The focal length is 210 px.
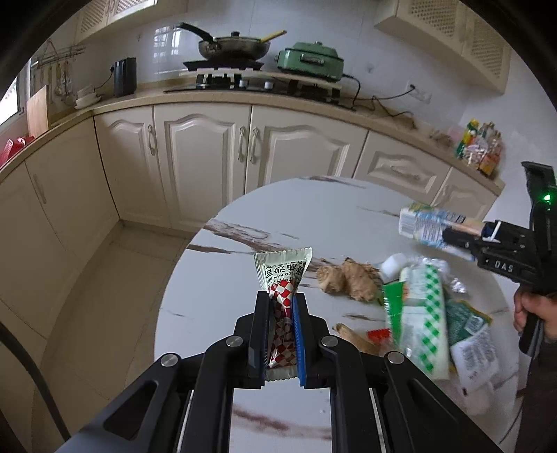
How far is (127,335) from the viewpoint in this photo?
67.8 cm

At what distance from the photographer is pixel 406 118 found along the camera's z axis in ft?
3.17

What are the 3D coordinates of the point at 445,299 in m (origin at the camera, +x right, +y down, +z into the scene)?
(0.181, 0.062, 0.180)

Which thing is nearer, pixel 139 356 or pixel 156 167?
pixel 139 356

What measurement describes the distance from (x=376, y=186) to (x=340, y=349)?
0.39 meters

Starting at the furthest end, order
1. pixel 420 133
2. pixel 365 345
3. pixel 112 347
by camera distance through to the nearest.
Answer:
1. pixel 420 133
2. pixel 112 347
3. pixel 365 345

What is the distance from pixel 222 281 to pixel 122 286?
0.96 meters

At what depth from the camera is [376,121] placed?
1.959ft

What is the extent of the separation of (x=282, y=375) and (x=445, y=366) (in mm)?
146

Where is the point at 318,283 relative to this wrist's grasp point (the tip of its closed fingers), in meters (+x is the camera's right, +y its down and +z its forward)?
(0.039, 0.004, 0.076)

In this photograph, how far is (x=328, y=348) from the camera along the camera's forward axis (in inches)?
2.87

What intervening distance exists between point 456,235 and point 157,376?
0.27m

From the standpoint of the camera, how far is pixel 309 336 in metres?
0.08

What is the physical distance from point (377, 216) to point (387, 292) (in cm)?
15.2

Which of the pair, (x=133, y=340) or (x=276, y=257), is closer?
(x=276, y=257)

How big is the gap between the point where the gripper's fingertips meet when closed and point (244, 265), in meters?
0.09

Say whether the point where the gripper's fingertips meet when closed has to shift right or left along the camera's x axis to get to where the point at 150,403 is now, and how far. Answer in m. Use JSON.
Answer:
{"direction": "left", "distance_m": 0.038}

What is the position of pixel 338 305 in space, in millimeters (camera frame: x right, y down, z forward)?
(56, 58, 192)

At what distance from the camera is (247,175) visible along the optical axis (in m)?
0.80

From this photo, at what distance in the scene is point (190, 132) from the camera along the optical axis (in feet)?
2.25

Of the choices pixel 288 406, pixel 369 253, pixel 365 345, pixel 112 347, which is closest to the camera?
pixel 288 406

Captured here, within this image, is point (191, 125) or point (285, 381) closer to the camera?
point (285, 381)

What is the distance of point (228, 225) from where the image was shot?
0.24 metres

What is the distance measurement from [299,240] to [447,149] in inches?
38.05

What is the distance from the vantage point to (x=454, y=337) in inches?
5.78

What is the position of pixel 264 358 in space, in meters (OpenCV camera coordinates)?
(-0.005, 0.042, 0.072)

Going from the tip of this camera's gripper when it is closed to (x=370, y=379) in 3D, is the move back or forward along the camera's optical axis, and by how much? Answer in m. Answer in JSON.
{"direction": "back", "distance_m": 0.068}
